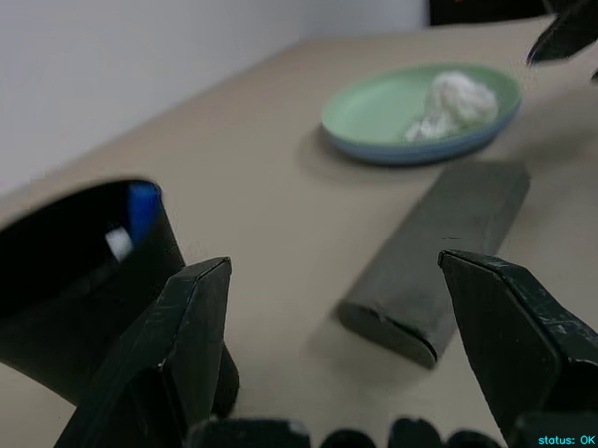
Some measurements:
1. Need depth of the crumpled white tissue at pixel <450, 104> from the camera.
0.340 m
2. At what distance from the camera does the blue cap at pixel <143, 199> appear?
0.149 m
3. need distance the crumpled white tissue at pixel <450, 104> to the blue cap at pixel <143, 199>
0.299 m
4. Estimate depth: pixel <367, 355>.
0.187 m
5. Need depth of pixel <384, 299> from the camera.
0.189 m
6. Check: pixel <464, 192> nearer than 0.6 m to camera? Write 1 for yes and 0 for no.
1
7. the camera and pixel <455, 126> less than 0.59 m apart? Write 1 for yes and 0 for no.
1
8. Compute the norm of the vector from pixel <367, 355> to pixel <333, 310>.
0.035 m
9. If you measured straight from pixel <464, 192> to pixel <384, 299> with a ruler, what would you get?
0.105 m
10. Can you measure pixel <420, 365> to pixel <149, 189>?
0.148 m
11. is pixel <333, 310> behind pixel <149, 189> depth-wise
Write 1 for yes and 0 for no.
1
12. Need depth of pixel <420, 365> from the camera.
0.177 m
